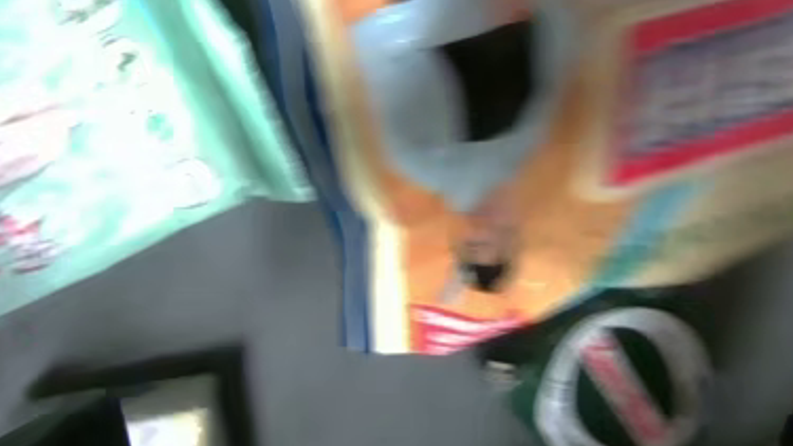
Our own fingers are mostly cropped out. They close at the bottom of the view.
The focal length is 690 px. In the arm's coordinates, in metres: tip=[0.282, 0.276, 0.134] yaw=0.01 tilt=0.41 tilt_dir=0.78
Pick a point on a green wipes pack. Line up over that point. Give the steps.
Green wipes pack: at (24, 121)
Spot straight below the gripper: (330, 236)
Error right in the picture ≈ -0.071 m
Error up in the picture ≈ 0.037 m
Picture right, in the arm's axes = (cos(yaw), sin(yaw)) = (cos(0.01), sin(0.01)) = (1.000, 0.010)
Picture up, in the arm's axes = (-sin(yaw), cos(yaw)) = (-0.010, 1.000)
Move = error right × picture right + error up × picture up = -0.071 × (1.000, 0.010) + 0.037 × (-0.010, 1.000) = (-0.071, 0.036) m
New position = tip + move = (0.282, 0.276) + (-0.071, 0.036) = (0.211, 0.312) m
Length of the move = √((-0.071)² + 0.036²) = 0.080 m
Lined up to begin with (within 0.02 m)? 0.080 ≥ 0.02, so no
